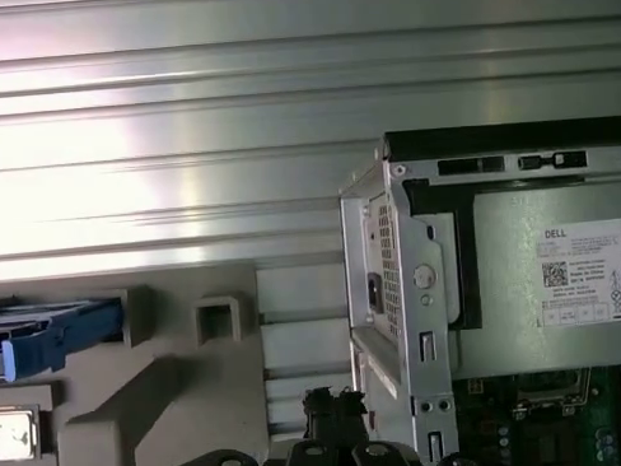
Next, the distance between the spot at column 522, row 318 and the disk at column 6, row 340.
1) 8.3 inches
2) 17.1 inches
1)
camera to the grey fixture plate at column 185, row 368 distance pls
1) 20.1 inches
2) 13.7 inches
2)
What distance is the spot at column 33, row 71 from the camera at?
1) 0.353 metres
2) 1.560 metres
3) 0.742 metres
1)
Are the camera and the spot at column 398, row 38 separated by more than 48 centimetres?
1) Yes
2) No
2)
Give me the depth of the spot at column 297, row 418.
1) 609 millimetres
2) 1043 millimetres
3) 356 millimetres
3)
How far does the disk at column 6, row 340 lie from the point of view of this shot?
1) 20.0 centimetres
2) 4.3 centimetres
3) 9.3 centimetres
1)
